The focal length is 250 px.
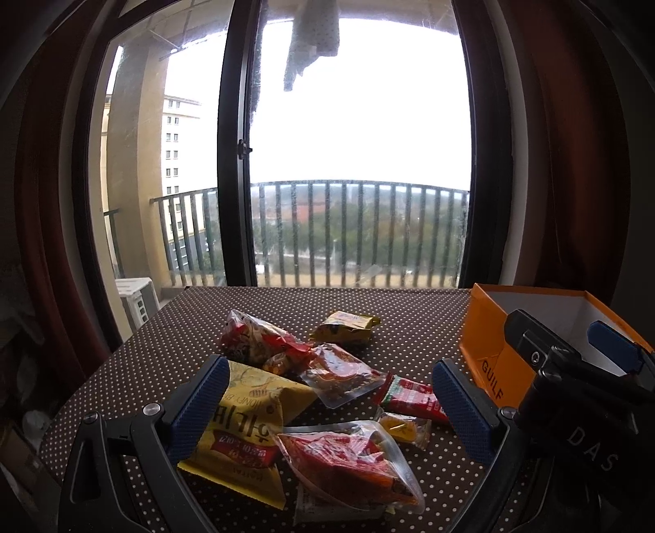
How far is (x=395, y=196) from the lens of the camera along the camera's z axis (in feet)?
2.522

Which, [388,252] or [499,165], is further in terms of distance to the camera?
[388,252]

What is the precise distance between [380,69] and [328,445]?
0.923 meters

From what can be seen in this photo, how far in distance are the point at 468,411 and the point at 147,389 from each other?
1.347 ft

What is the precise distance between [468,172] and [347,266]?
0.538 metres

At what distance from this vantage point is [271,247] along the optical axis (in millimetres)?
832

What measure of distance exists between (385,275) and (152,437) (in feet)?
2.857

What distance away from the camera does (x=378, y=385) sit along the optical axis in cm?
32.6

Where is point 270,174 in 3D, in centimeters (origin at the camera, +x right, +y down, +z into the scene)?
(-19.4, -34.5, 73.2)

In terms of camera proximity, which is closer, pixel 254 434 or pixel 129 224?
pixel 254 434

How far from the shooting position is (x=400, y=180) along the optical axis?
0.745 meters

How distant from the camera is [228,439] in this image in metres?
0.187

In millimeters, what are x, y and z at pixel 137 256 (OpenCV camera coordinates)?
(-1525, -215, 1550)

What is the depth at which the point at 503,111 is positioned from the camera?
1.591ft

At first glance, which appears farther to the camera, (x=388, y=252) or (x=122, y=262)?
(x=122, y=262)

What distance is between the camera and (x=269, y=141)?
0.686 metres

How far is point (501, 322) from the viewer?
0.266 meters
